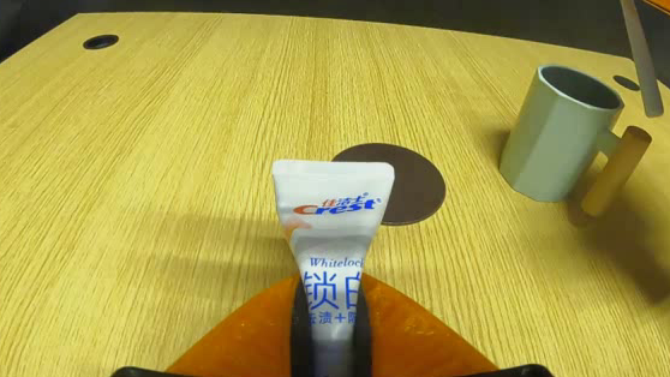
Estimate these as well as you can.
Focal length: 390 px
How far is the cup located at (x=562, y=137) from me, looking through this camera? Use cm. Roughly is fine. Roughly 24 centimeters.
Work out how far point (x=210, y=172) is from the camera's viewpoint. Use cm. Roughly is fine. Estimated at 26 centimeters.
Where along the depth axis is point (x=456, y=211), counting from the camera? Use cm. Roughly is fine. 26 centimeters.
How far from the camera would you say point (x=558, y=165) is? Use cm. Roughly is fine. Estimated at 25 centimeters.
